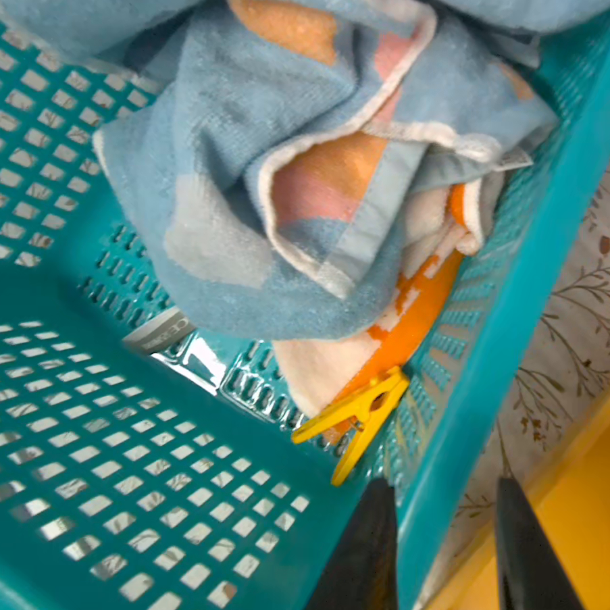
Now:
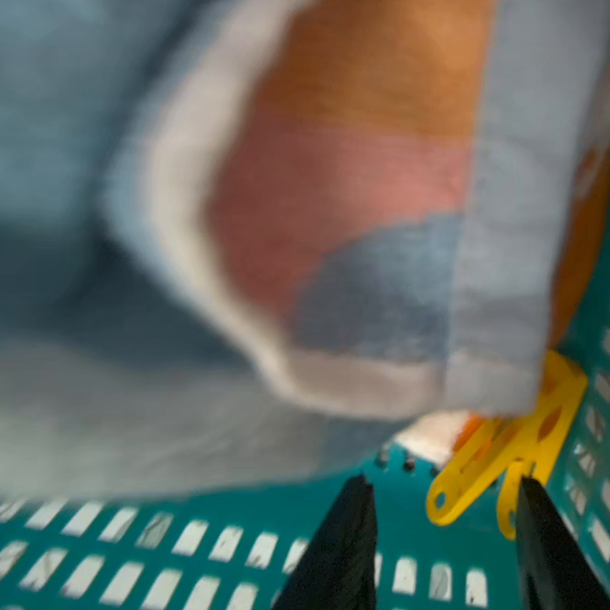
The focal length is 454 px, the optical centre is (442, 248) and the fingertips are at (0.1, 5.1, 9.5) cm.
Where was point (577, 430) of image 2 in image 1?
[395, 412]
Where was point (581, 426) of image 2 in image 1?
[399, 410]
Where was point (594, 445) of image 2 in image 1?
[404, 419]
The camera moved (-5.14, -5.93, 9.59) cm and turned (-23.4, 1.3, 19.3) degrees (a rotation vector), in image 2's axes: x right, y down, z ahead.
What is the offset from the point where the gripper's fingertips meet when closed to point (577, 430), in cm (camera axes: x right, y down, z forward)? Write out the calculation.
In image 1: (395, 412)
Lens distortion: small
Without the rotation = (395, 412) rotated by (23.4, -1.3, -19.3) degrees = (411, 231)
Disparity in y = 231 - 430 = -199 px
Pixels from centre = 231 - 248 = -17 px
Depth = (focal length * move down - pixels from centre * move ahead) / disparity = (454 * (-5.93) - (-17) * 9.59) / (-199) = (-2692.22 - (-163.03)) / (-199) = -2529.19 / (-199) = 12.7 cm
Right of the camera: about 3.8 cm
Down from the camera: about 4.8 cm
Offset = (right, down, depth) - fingertips = (3.8, 4.8, 12.7) - (0.1, 5.1, 9.5) = (3.7, -0.3, 3.2) cm
Would the fingertips close on that exact spot? no
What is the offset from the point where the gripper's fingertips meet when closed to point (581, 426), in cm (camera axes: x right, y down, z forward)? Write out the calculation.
In image 1: (399, 410)
Lens distortion: small
Without the rotation = (399, 410) rotated by (23.4, -1.3, -19.3) degrees = (414, 228)
Disparity in y = 228 - 426 = -198 px
Pixels from centre = 228 - 248 = -20 px
Depth = (focal length * move down - pixels from centre * move ahead) / disparity = (454 * (-5.93) - (-20) * 9.59) / (-198) = (-2692.22 - (-191.8)) / (-198) = -2500.42 / (-198) = 12.6 cm
Right of the camera: about 3.9 cm
Down from the camera: about 4.6 cm
Offset = (right, down, depth) - fingertips = (3.9, 4.6, 12.6) - (0.1, 5.1, 9.5) = (3.8, -0.5, 3.1) cm
Would the fingertips close on that exact spot? no
